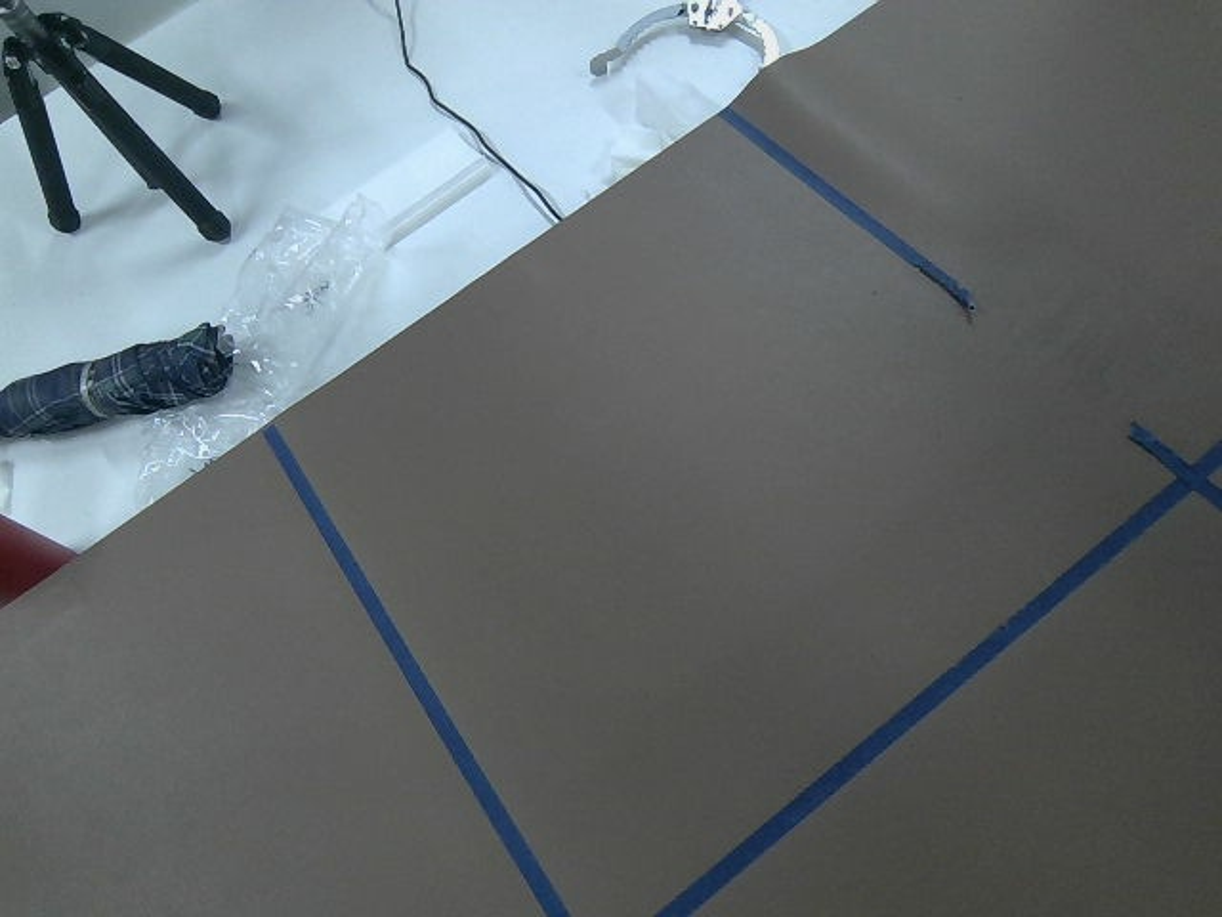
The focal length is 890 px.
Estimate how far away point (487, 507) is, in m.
0.551
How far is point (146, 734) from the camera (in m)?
0.526
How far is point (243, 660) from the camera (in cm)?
53.6
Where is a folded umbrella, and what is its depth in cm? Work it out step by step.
Pixel: (115, 383)
Endpoints: (106, 356), (125, 417)
Apparent span = √((125 − 106)² + (417 − 356)²) = 64 px
True span ≈ 5.2 cm
Depth = focal length × true span / apparent span = 890 × 5.2 / 64 = 72.3 cm
